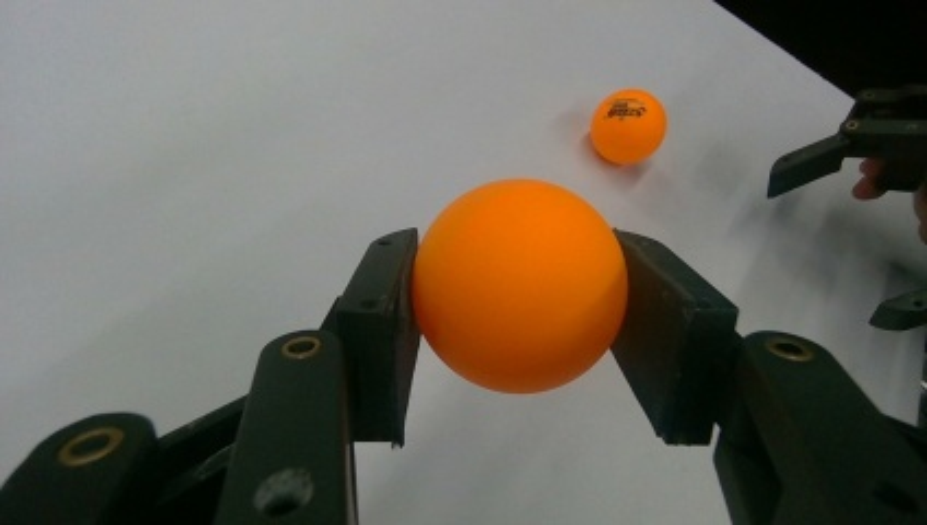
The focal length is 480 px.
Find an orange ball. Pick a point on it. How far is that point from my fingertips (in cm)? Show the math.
Where the fingertips would meet: pixel (505, 271), depth ≈ 11.2 cm
Orange ball: pixel (519, 272), depth ≈ 8.0 cm
Forward = object depth - fingertip depth = 8.0 - 11.2 = -3.2 cm
Right of the fingertips ≈ -0.1 cm
Down from the fingertips ≈ 0.0 cm
Total distance = sqrt(forward^2 + right^2 + down^2) = sqrt((-3.2)^2 + (-0.1)^2 + 0.0^2) = 3.2 cm
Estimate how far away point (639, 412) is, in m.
0.206
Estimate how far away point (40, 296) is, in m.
0.163
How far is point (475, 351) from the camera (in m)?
0.083
